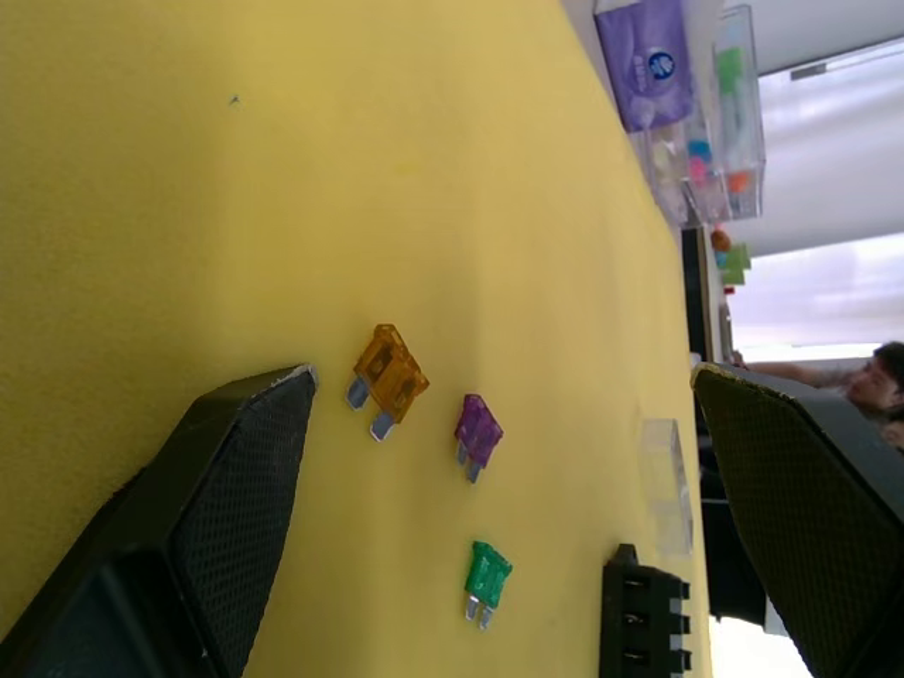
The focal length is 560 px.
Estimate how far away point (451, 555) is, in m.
0.135
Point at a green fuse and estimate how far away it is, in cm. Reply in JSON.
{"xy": [488, 578], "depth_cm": 14.6}
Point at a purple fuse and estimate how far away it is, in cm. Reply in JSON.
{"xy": [479, 431], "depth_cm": 14.9}
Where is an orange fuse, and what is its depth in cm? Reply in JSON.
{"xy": [386, 377], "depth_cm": 11.6}
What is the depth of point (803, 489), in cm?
6.9
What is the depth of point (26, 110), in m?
0.063
